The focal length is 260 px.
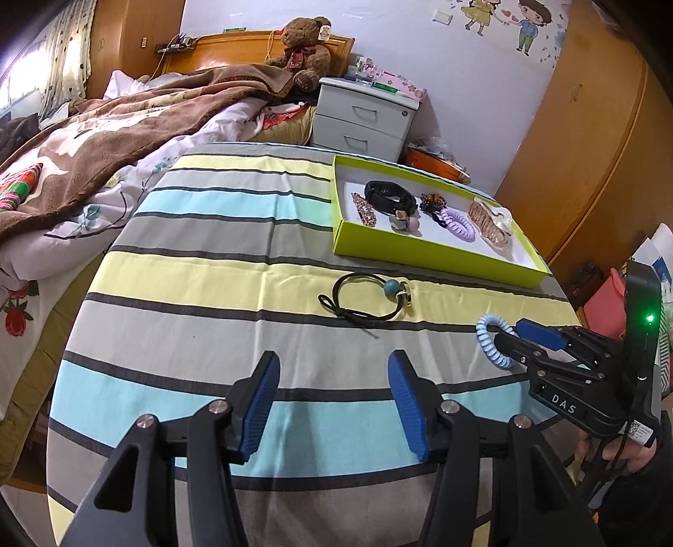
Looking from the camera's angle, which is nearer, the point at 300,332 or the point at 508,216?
the point at 300,332

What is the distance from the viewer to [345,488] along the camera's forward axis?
10.7cm

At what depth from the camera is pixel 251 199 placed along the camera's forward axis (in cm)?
24.4

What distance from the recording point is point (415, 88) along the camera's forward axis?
2.986ft

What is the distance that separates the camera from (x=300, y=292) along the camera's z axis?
0.601ft

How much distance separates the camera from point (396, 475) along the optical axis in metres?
0.116

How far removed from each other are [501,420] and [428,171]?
48.78 inches

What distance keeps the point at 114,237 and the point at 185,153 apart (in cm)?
20.7

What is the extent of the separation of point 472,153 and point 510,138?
27.0 cm

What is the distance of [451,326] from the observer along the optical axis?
19.6 cm

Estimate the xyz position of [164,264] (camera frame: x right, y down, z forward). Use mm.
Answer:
(-131, -19, 170)

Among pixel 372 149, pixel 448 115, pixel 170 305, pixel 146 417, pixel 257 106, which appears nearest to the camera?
pixel 146 417

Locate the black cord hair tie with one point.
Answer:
(366, 299)

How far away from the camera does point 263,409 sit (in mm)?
88

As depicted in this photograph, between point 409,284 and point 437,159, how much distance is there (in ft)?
3.900

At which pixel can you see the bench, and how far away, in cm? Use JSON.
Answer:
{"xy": [210, 269], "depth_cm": 17.8}

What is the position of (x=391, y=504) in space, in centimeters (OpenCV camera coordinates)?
(3.2, 11.8, 10.3)

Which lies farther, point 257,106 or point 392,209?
point 257,106

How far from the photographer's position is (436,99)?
1023mm
